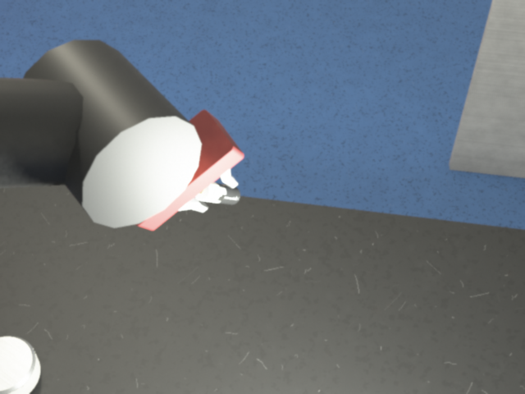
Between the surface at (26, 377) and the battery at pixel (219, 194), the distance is 43 cm.
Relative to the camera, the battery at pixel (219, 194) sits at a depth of 71 cm.
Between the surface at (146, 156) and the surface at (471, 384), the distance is 68 cm.
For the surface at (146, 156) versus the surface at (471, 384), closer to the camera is the surface at (146, 156).
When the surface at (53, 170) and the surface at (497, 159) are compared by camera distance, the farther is the surface at (497, 159).
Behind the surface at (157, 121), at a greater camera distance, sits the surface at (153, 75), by 206 cm.
